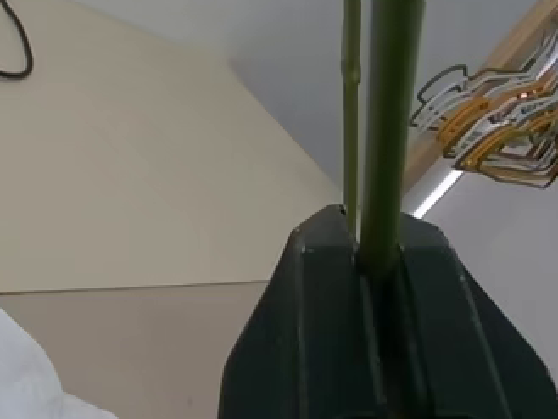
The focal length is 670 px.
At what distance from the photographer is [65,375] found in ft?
0.987

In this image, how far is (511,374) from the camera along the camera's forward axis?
6.5cm

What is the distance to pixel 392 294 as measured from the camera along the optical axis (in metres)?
0.072

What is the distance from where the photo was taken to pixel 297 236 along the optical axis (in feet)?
0.264

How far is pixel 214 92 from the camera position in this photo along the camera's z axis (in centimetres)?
80.0

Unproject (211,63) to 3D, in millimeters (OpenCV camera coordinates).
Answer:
(-84, -182, 833)

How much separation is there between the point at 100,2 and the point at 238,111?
8.16 inches

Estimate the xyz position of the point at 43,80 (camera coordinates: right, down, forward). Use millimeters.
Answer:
(-185, -102, 528)

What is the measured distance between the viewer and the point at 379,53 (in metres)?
0.063

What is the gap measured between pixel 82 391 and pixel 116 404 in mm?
17

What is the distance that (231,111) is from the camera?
0.791 metres

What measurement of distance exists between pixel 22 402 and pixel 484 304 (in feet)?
0.741

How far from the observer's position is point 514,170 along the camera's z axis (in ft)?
2.248

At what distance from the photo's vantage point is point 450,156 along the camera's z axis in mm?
660

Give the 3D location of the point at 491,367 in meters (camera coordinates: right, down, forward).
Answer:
(0.021, 0.015, 0.064)
